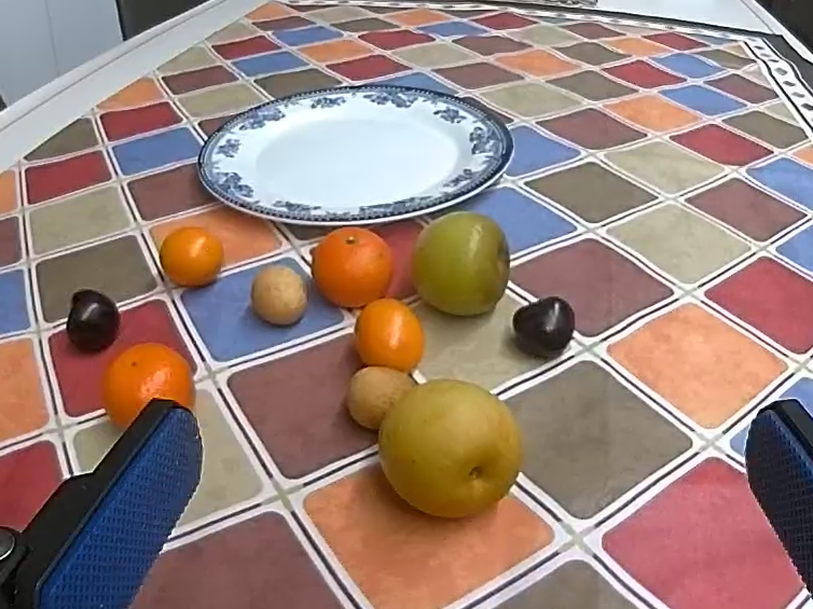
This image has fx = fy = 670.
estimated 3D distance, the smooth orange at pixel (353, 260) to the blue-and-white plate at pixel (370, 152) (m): 0.170
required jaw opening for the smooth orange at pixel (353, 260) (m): 0.039
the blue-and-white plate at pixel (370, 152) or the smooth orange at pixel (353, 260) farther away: blue-and-white plate
